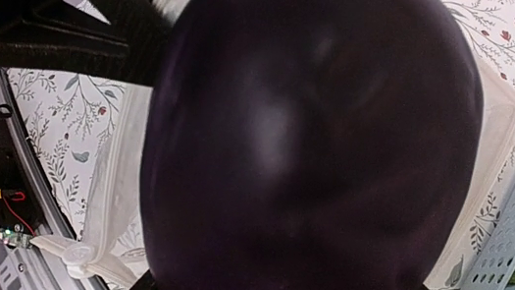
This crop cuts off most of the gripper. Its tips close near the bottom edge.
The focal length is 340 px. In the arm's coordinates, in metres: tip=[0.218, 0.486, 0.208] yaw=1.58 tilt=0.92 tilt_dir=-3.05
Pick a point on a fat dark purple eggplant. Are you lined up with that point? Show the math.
Fat dark purple eggplant: pixel (314, 123)
Where the gripper would land if lowered vertically: (275, 275)
Gap right in the picture ≈ 0.012 m
Gap up in the picture ≈ 0.025 m
Picture right, in the arm's axes = (cos(yaw), sin(yaw)) = (cos(1.58), sin(1.58)) = (-0.009, 1.000)
Picture up, in the arm's axes = (-sin(yaw), cos(yaw)) = (-1.000, -0.009)
Move = gap right × picture right + gap up × picture up = 0.012 × (-0.009, 1.000) + 0.025 × (-1.000, -0.009) = (-0.025, 0.012) m
New position = tip + move = (0.218, 0.486) + (-0.025, 0.012) = (0.193, 0.498) m
Length of the move = √((-0.025)² + 0.012²) = 0.028 m
Lined up (within 0.02 m)? 0.028 ≥ 0.02, so no
